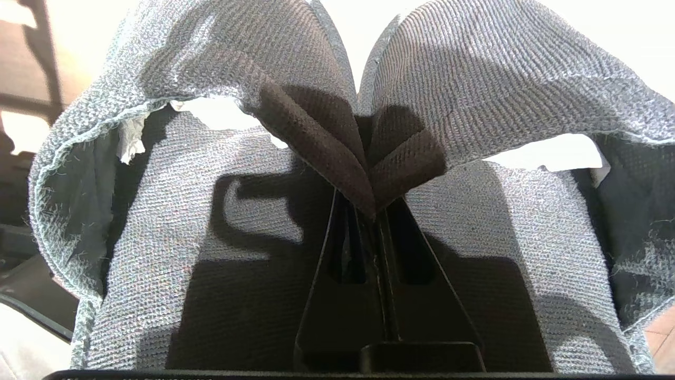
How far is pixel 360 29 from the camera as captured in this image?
371 mm

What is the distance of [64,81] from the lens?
399mm

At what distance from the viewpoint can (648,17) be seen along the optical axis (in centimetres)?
36.6

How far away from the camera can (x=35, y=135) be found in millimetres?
424

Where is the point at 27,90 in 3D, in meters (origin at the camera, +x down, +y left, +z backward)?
(-0.120, 0.371, -0.404)

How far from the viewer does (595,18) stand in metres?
0.367

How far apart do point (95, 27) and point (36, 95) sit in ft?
0.388

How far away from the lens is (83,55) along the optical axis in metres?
0.388

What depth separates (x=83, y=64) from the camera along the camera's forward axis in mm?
392

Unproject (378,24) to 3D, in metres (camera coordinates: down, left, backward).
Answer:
(-0.180, -0.045, -0.366)

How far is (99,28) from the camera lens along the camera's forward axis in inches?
14.85

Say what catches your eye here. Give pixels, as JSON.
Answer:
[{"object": "slippers", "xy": [338, 106]}]
